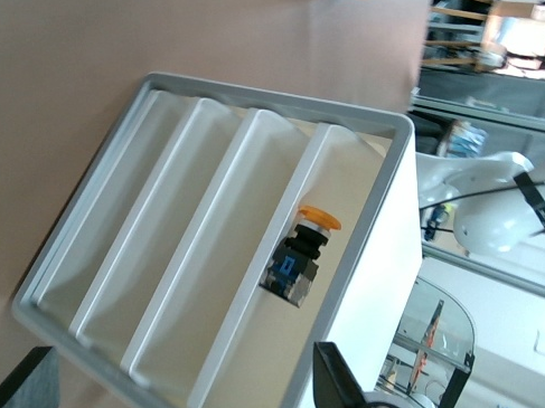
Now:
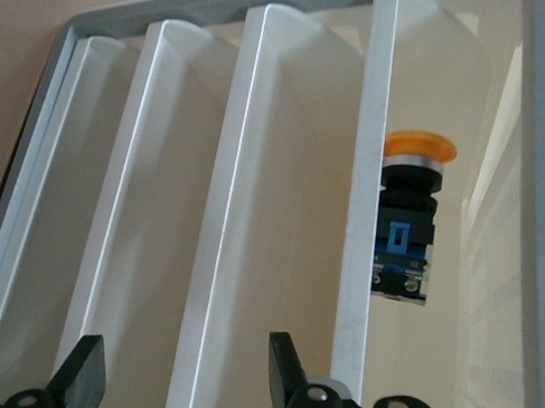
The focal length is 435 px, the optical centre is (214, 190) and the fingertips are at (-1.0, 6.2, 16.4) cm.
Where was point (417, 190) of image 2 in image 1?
[309, 243]
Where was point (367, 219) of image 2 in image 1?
[266, 251]
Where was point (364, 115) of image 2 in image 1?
[287, 194]
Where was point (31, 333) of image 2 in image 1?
[87, 257]
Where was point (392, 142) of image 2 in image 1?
[304, 212]
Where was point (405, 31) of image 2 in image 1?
[336, 146]
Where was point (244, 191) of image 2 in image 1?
[226, 204]
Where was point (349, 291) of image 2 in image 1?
[245, 284]
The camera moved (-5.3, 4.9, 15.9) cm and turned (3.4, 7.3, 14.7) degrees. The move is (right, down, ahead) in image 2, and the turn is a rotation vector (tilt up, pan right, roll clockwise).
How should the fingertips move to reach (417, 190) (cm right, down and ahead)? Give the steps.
Same point in image 1: (309, 243)
Lens distortion: small
Corrected for the turn = (309, 243) rotated by (-3.4, -7.3, -14.7) degrees = (267, 249)
Shift in x = 267 − 417 = -150 px
Pixels from centre = 267 − 214 = 53 px
Depth = (focal length × move right − pixels from centre × move ahead) ÷ shift = (435 × (-5.3) − 53 × 15.9) ÷ (-150) = (-2305.5 − 842.7) ÷ (-150) = -3148.2 ÷ (-150) = 21.0 cm
Right of the camera = (x − centre x) × depth ÷ focal length = (417 − 214) × 21.0 ÷ 435 = 9.8 cm
Down from the camera = (y − centre y) × depth ÷ focal length = (190 − 190) × 21.0 ÷ 435 = 0.0 cm
Offset = (right, down, depth) − fingertips = (9.8, 0.0, 21.0) − (-1.0, 6.2, 16.4) = (10.8, -6.2, 4.6) cm
Between the fingers? no
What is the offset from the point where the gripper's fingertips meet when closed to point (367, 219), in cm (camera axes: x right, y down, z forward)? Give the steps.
Same point in image 1: (266, 251)
Lens distortion: small
Corrected for the turn = (266, 251) rotated by (-3.4, -7.3, -14.7) degrees = (228, 268)
Shift in x = 228 − 367 = -139 px
Pixels from centre = 228 − 214 = 14 px
Depth = (focal length × move right − pixels from centre × move ahead) ÷ shift = (435 × (-5.3) − 14 × 15.9) ÷ (-139) = (-2305.5 − 222.6) ÷ (-139) = -2528.1 ÷ (-139) = 18.2 cm
Right of the camera = (x − centre x) × depth ÷ focal length = (367 − 214) × 18.2 ÷ 435 = 6.4 cm
Down from the camera = (y − centre y) × depth ÷ focal length = (219 − 190) × 18.2 ÷ 435 = 1.2 cm
Offset = (right, down, depth) − fingertips = (6.4, 1.2, 18.2) − (-1.0, 6.2, 16.4) = (7.4, -5.0, 1.8) cm
Between the fingers? no
